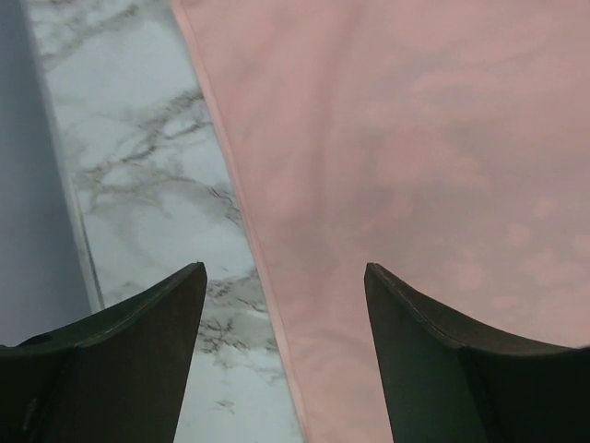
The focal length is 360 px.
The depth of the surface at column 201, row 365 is 30 centimetres.
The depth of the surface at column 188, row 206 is 28 centimetres.
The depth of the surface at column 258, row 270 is 28 centimetres.
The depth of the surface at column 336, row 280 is 28 centimetres.
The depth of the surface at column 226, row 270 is 29 centimetres.
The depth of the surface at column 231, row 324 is 29 centimetres.
